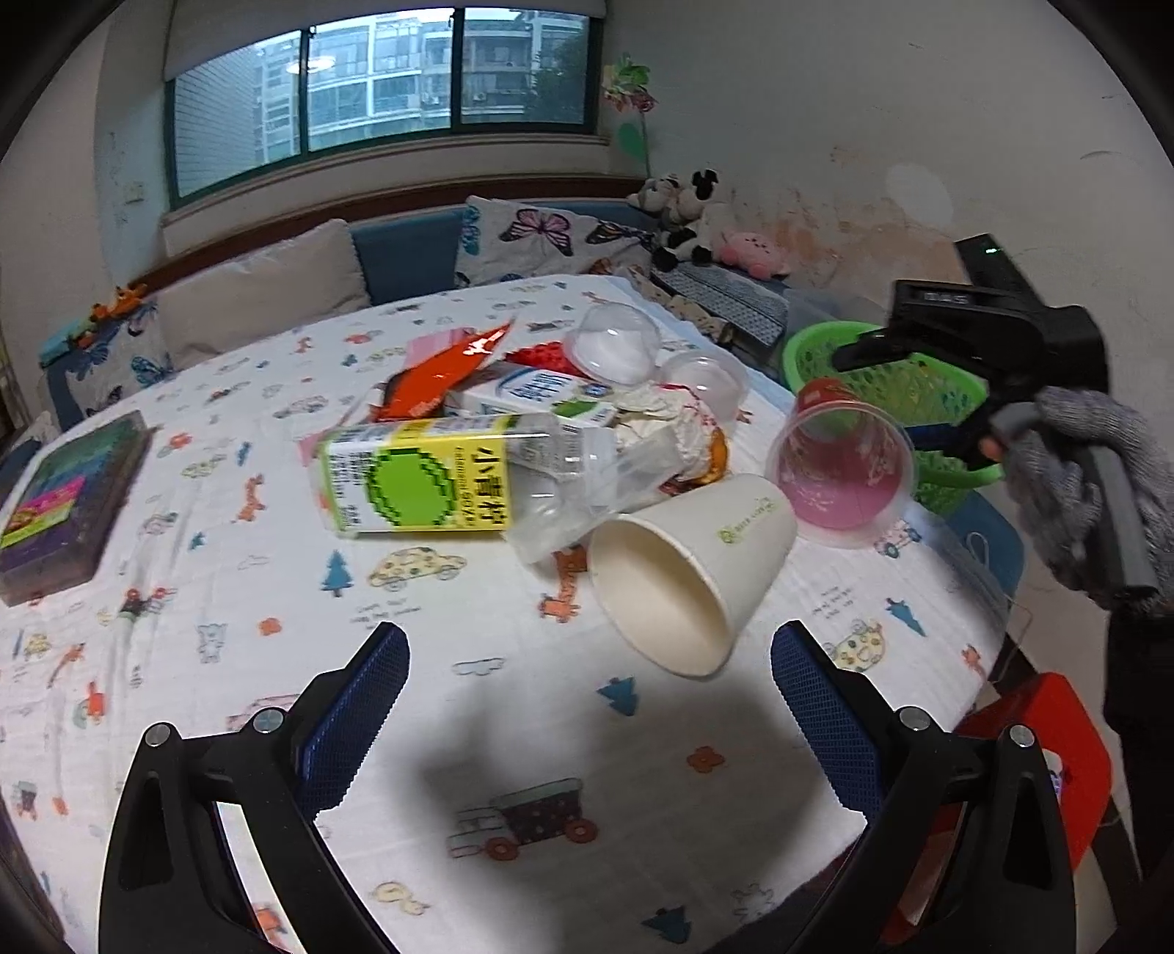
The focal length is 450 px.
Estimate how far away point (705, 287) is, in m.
1.199
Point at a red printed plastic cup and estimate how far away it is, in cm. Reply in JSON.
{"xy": [841, 461], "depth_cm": 26.1}
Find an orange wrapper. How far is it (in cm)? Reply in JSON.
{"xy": [417, 389], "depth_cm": 24.7}
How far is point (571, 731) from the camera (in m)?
0.168
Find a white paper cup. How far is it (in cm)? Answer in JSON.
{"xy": [662, 594], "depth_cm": 21.0}
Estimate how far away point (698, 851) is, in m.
0.129
